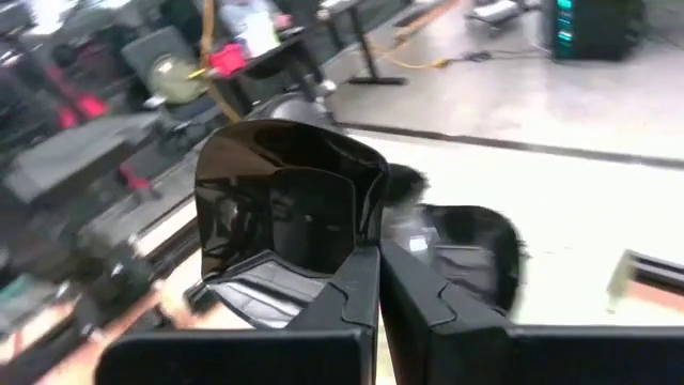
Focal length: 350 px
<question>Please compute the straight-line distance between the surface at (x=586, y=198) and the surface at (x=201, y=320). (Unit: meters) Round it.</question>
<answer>It comes to 1.60 meters.</answer>
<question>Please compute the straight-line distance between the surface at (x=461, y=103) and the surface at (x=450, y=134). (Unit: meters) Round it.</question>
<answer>It comes to 0.42 meters.</answer>
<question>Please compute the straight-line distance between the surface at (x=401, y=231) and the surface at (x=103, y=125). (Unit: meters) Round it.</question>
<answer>It comes to 1.18 meters.</answer>
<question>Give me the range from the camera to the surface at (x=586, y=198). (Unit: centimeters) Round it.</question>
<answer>It's about 149 centimeters away.</answer>
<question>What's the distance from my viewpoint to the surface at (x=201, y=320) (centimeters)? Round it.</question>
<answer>Roughly 48 centimeters from the viewpoint.</answer>
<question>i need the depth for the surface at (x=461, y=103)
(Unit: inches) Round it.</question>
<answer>It's about 100 inches away.</answer>
